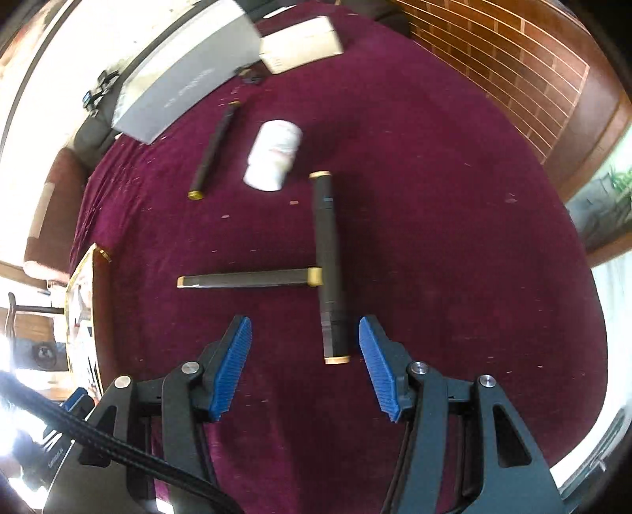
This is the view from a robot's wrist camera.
Determine whether the black gold-capped pen at pixel (330, 269) is located at a distance greater than 30 centimeters from the camera. True or false?
False.
Quick one: depth of point (349, 364)? Tell me briefly.
It's about 16.5 centimeters away.
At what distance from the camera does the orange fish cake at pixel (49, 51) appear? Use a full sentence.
I can't answer that: there isn't an orange fish cake in the photo.
how far is it point (382, 190) to point (255, 262)
Tell me briefly.
Around 12.2 centimeters, point to point.
Locate the white bottle and estimate the distance from the camera (centimeters).
(274, 154), 18.8 centimeters
